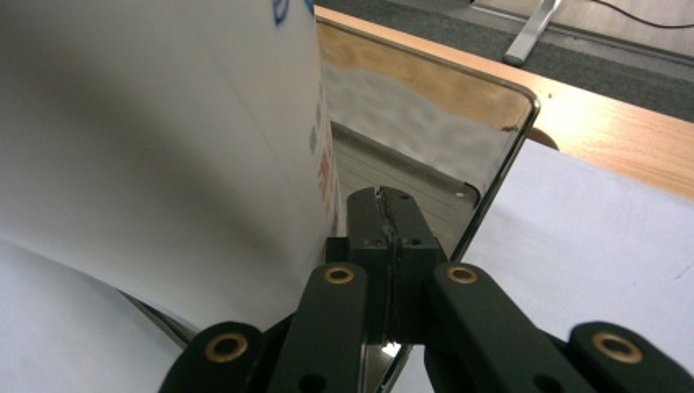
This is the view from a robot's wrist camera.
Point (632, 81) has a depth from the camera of 113.7 centimeters.
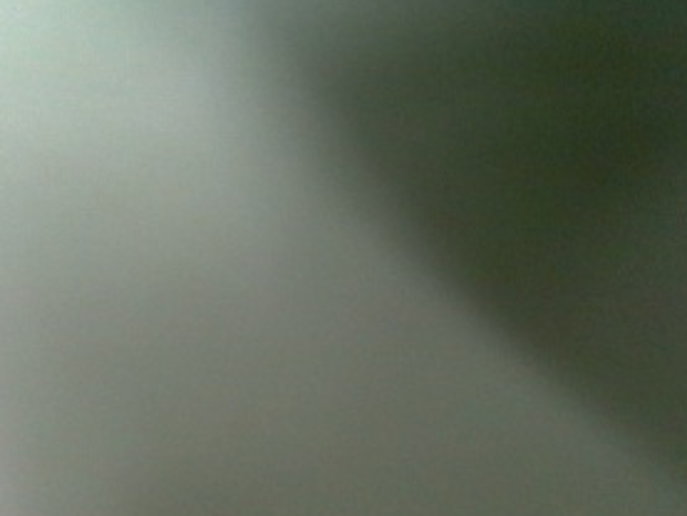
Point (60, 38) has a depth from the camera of 28.7 centimeters.
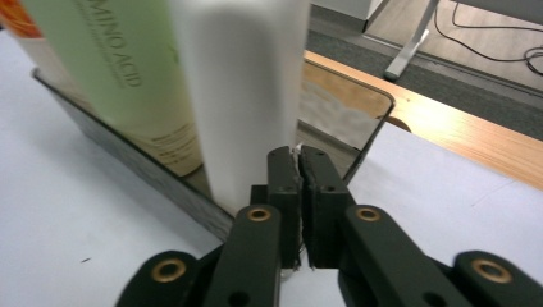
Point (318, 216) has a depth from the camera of 7.6 centimeters.
